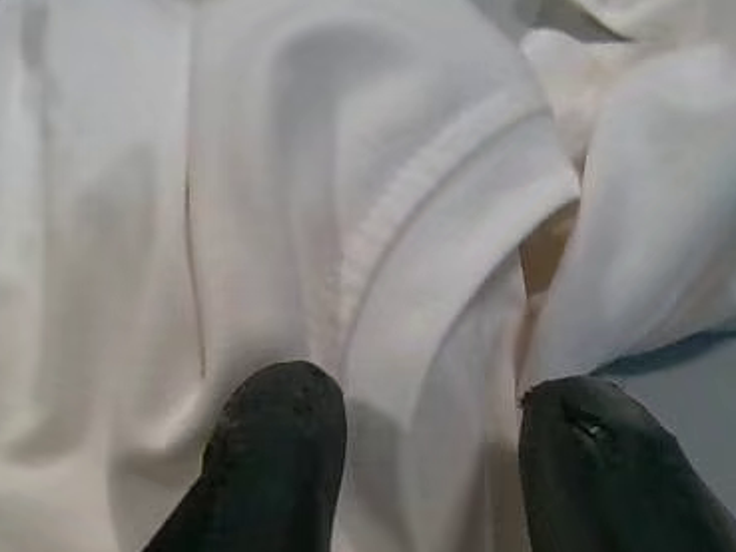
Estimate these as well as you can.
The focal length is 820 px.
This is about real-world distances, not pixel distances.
Distance, pixel <256, 465> to pixel <236, 6>? No need to be exact.
Answer:
0.09 meters
Distance, pixel <72, 38> to pixel <477, 80>? No need to be exact.
Answer:
0.07 meters
Distance, pixel <120, 8> to pixel <535, 158>? No need to be exact.
Answer:
0.08 meters
